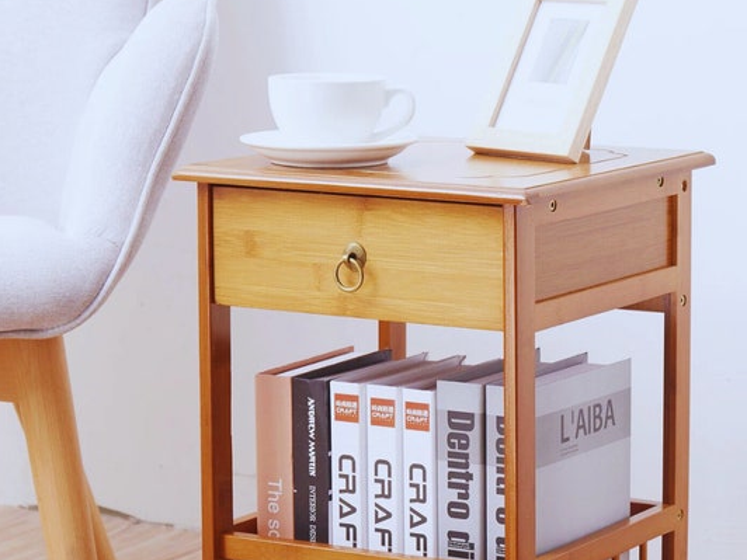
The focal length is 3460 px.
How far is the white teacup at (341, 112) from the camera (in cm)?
293.2
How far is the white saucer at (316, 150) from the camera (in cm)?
292.6
